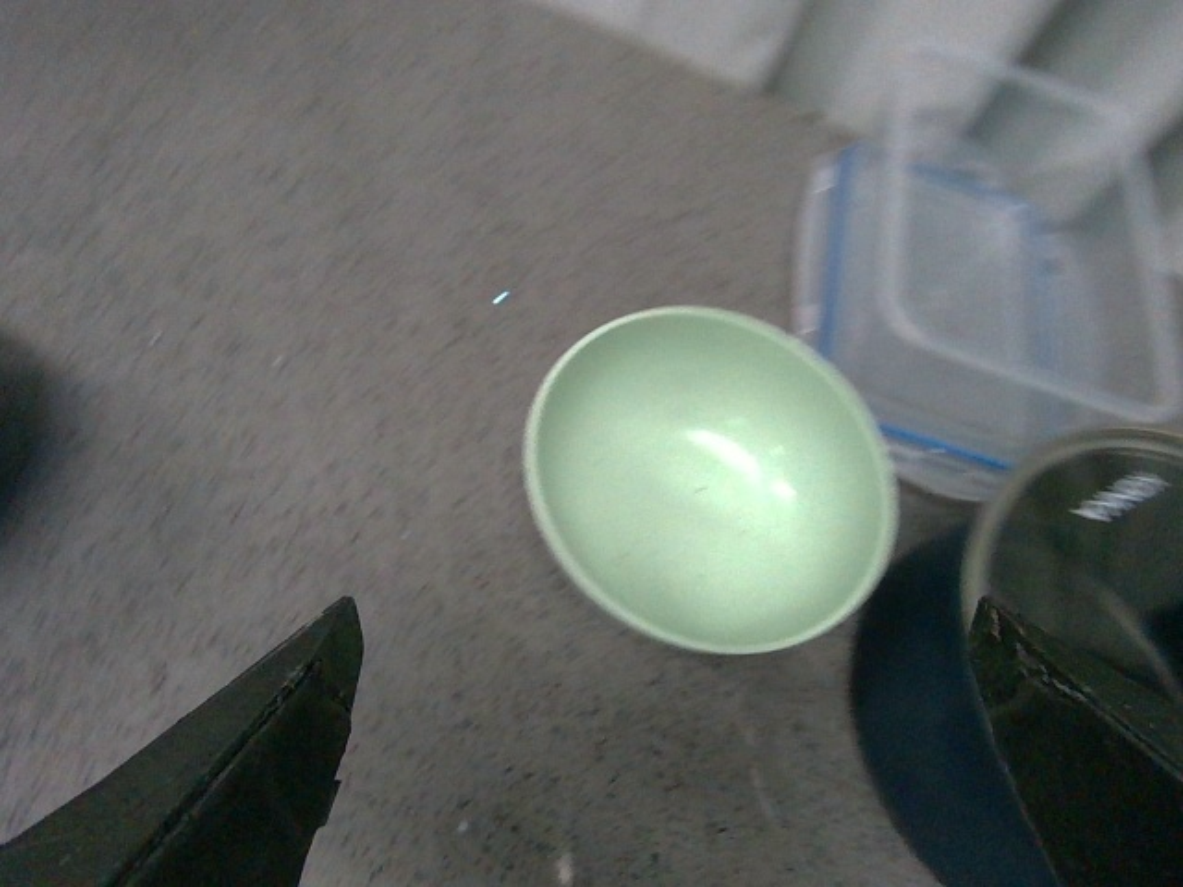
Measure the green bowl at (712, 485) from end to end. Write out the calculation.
Physical size ~ 13.4 cm
Endpoints: (574, 346), (844, 616)
Size in the image = sqrt((844 - 574)**2 + (616 - 346)**2) = 382 px
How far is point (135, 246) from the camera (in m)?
0.335
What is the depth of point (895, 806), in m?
0.269
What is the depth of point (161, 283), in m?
0.327
